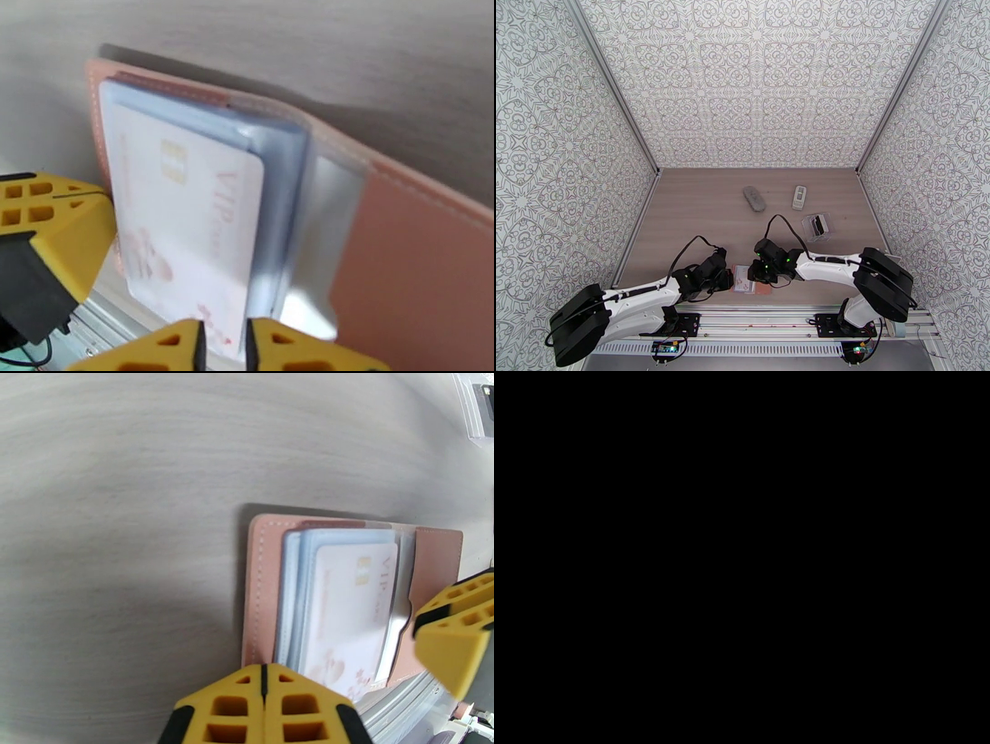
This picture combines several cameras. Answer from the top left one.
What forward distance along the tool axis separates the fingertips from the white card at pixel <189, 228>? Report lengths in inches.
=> About 1.2 inches
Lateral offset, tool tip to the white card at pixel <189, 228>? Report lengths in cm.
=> 1.5 centimetres to the left
